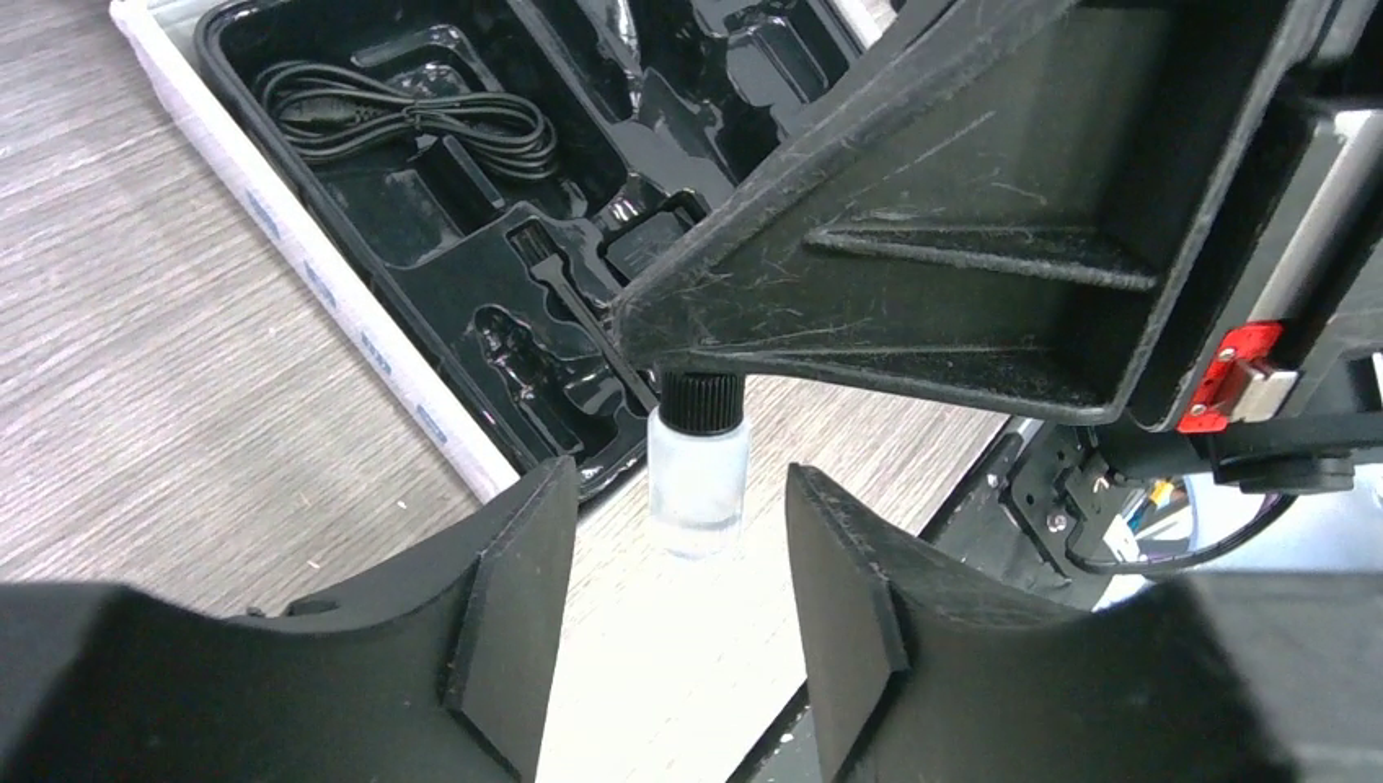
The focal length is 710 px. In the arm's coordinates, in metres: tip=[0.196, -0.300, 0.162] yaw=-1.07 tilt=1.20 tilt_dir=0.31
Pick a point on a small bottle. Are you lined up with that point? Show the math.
Small bottle: at (698, 428)
Where the gripper would land if lowered straight down: (676, 479)
Gap right in the image: about -0.006 m, after correcting for the viewing angle (in raw pixels, the point is right of the landing spot)
Gap up in the image: about 0.006 m
Image right, in the arm's axes = (cos(yaw), sin(yaw)) = (cos(-1.07), sin(-1.07)) = (0.480, -0.877)
Image up, in the arm's axes = (-sin(yaw), cos(yaw)) = (0.877, 0.480)
Move = gap right * image right + gap up * image up = -0.006 * (0.480, -0.877) + 0.006 * (0.877, 0.480) = (0.002, 0.008) m
New position = tip + move = (0.196, -0.300) + (0.002, 0.008) = (0.198, -0.292) m
Distance to move = sqrt(0.002^2 + 0.008^2) = 0.008 m
Lined up (within 0.02 m)? 0.008 < 0.02, so yes
